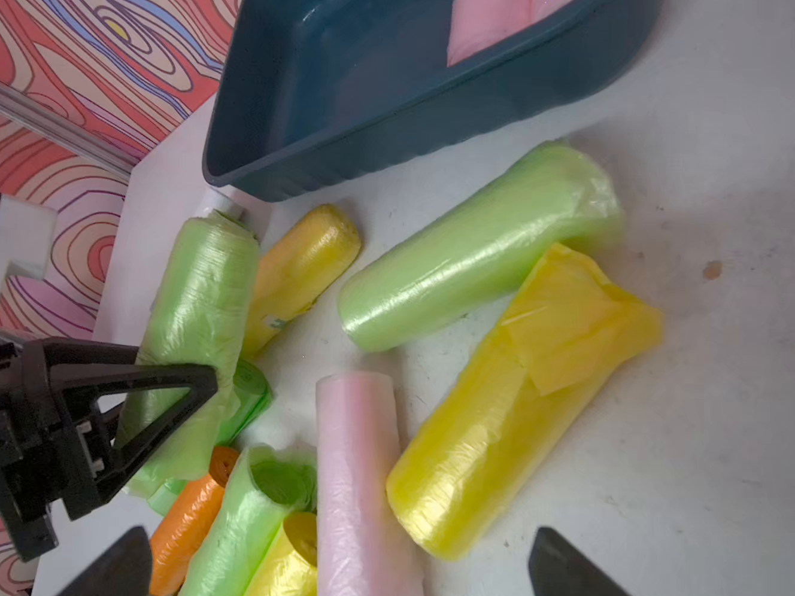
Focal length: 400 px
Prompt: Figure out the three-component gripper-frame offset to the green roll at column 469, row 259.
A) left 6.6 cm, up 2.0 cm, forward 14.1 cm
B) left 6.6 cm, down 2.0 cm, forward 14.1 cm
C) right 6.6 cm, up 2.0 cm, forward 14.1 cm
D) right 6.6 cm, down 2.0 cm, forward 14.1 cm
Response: C) right 6.6 cm, up 2.0 cm, forward 14.1 cm

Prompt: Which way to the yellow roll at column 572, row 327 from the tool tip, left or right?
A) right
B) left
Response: A) right

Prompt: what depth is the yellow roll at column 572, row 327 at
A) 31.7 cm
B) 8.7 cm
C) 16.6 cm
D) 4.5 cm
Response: C) 16.6 cm

